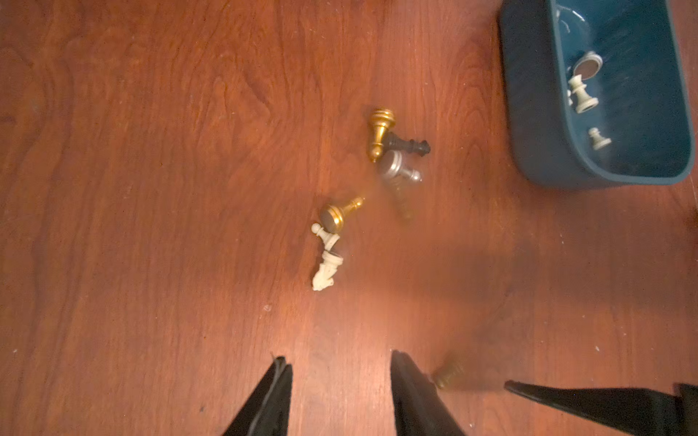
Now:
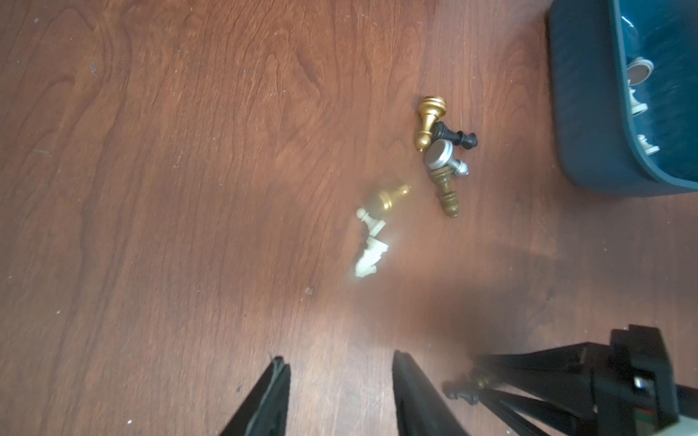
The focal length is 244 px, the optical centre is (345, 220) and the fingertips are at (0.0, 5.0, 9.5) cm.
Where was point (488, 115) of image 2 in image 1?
[441, 120]
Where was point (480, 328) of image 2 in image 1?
[440, 329]
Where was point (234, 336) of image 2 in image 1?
[194, 358]
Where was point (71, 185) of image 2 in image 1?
[20, 224]
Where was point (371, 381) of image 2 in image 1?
[333, 389]
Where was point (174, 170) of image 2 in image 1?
[125, 201]
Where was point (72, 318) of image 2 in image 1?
[30, 355]
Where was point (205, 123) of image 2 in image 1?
[154, 152]
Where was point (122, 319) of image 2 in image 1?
[80, 352]
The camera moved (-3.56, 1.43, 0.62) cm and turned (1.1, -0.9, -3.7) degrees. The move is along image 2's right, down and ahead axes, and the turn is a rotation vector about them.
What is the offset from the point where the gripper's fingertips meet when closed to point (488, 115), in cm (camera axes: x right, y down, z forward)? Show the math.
Same point in image 1: (441, 120)
Lens distortion: small
Corrected for the turn = (441, 120) rotated by (-1.1, 0.9, 3.7) degrees = (451, 131)
Parallax in x = 451 - 488 = -37 px
Pixels from centre = 451 - 345 = 106 px
Depth = (focal length * move right - pixels from centre * move ahead) / parallax = (244 * (-3.56) - 106 * 0.62) / (-37) = (-868.64 - 65.72) / (-37) = -934.36 / (-37) = 25.3 cm
Right of the camera: about 14.8 cm
Down from the camera: about -10.2 cm
Offset = (right, down, depth) - fingertips = (14.8, -10.2, 25.3) - (0.0, 5.0, 9.5) = (14.8, -15.2, 15.8) cm
Between the fingers? no
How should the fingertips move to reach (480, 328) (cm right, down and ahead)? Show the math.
Same point in image 1: (440, 329)
Lens distortion: small
Corrected for the turn = (440, 329) rotated by (-1.1, 0.9, 3.7) degrees = (438, 341)
Parallax in x = 438 - 480 = -42 px
Pixels from centre = 438 - 345 = 93 px
Depth = (focal length * move right - pixels from centre * move ahead) / parallax = (244 * (-3.56) - 93 * 0.62) / (-42) = (-868.64 - 57.66) / (-42) = -926.3 / (-42) = 22.1 cm
Right of the camera: about 12.2 cm
Down from the camera: about 9.2 cm
Offset = (right, down, depth) - fingertips = (12.2, 9.2, 22.1) - (0.0, 5.0, 9.5) = (12.2, 4.2, 12.6) cm
Between the fingers? no
